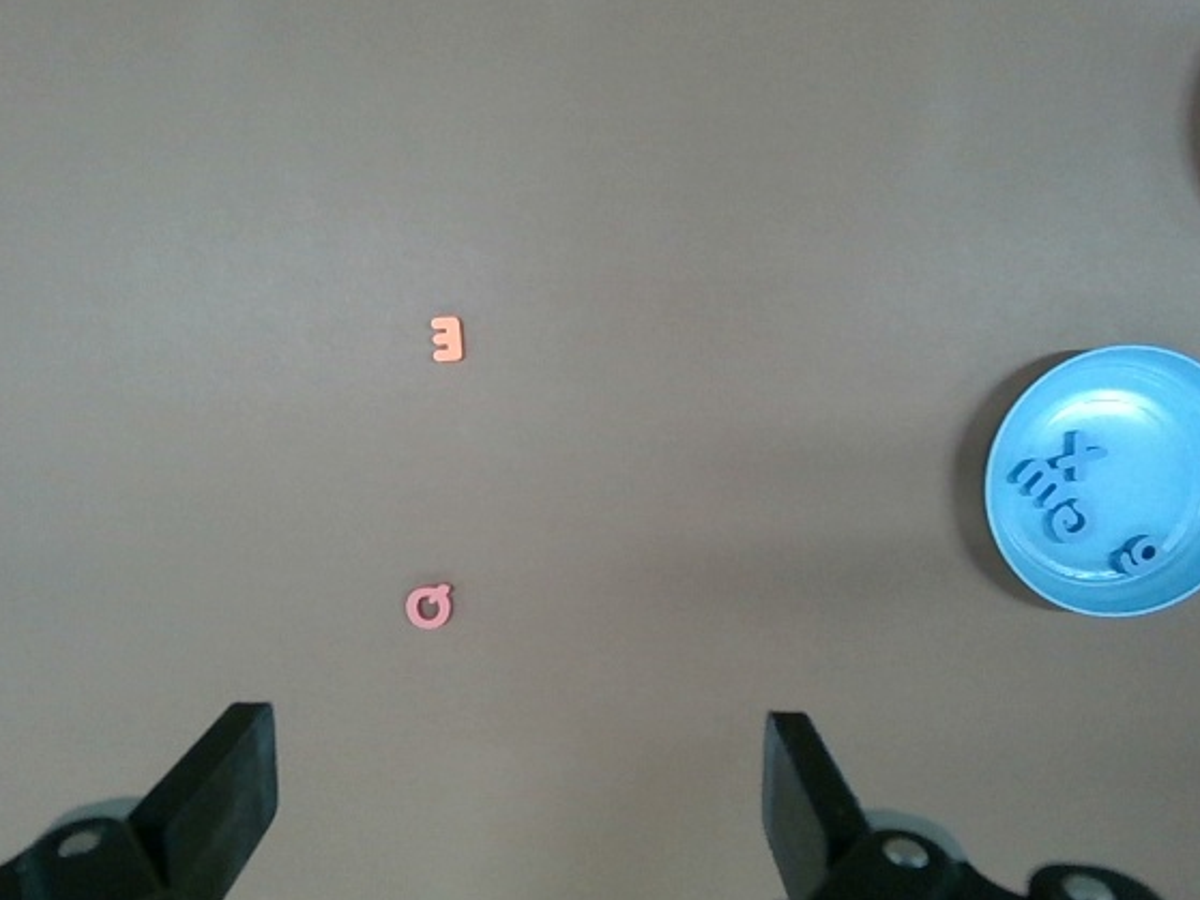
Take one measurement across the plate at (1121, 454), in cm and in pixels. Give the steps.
Physical size ≈ 19.6 cm
Edge pixels: (1119, 346), (1119, 615)
Apparent size = 615 - 346 = 269 px
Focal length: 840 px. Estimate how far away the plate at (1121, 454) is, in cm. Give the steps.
Depth = focal length · physical size / apparent size = 840 · 19.6 / 269 = 61.2 cm
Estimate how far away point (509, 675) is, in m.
0.64
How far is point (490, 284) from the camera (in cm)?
60.9
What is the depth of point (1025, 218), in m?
0.60
